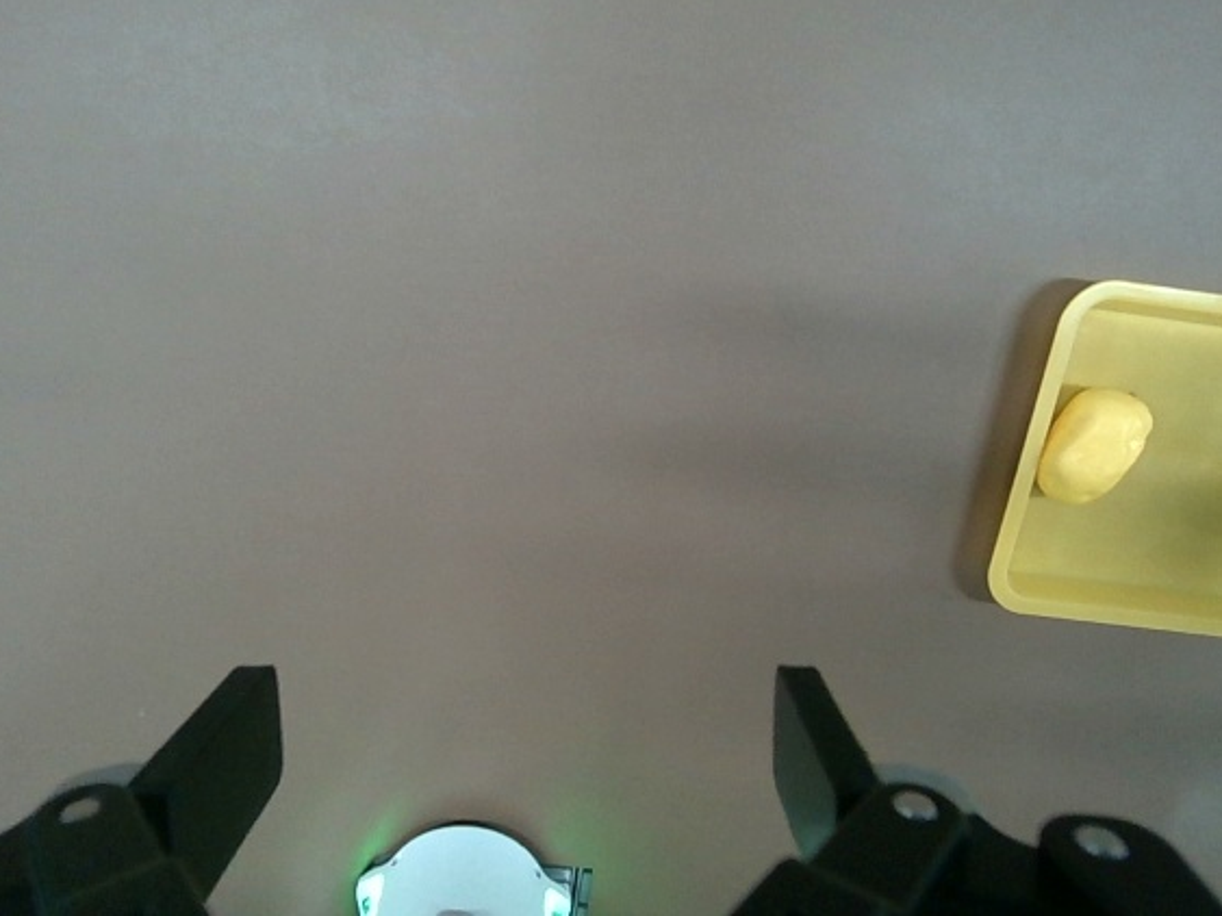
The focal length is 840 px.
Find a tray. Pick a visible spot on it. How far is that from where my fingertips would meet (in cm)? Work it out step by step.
Where the fingertips would meet: pixel (528, 722), depth ≈ 16.4 cm
Tray: pixel (1162, 580), depth ≈ 67.1 cm
Ahead = object depth − fingertip depth = 67.1 − 16.4 = 50.7 cm
Right of the fingertips ≈ 47.8 cm
Down from the fingertips ≈ 8.0 cm
Straight-line distance = √(ahead² + right² + down²) = √(50.7² + 47.8² + 8.0²) = 70.1 cm
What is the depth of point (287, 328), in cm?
61.5
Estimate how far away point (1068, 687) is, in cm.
69.1
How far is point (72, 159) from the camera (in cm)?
58.6
